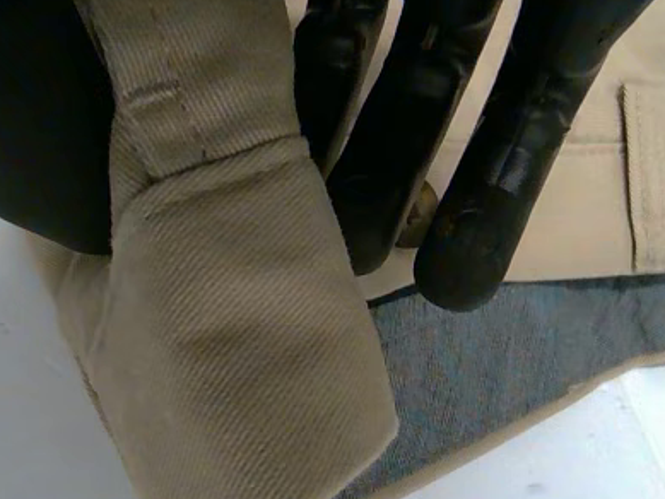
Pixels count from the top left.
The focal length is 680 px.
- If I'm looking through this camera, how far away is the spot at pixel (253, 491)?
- around 8 cm
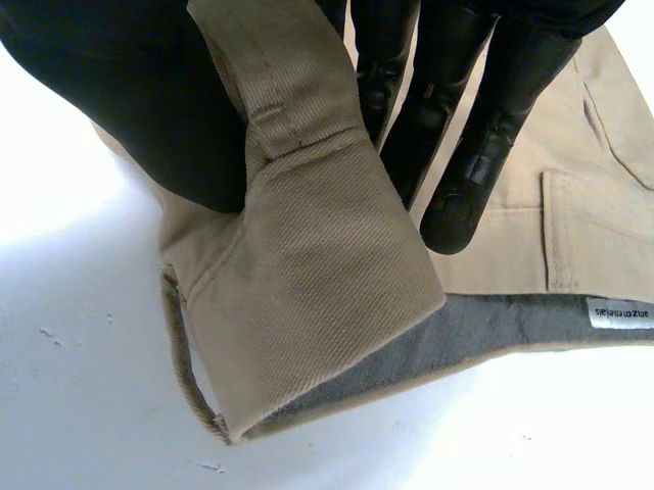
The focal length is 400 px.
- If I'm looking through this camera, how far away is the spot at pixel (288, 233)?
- around 9 cm
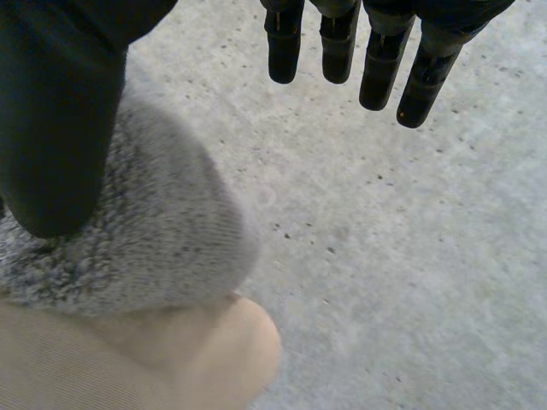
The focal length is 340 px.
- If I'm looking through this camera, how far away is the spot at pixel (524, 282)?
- around 53 cm
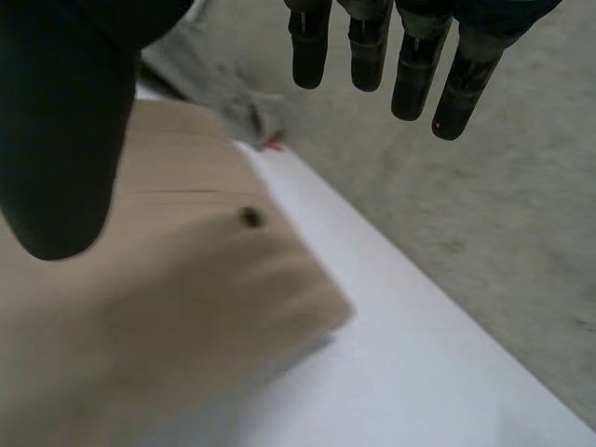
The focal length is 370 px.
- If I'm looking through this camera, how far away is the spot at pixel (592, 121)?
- around 52 cm
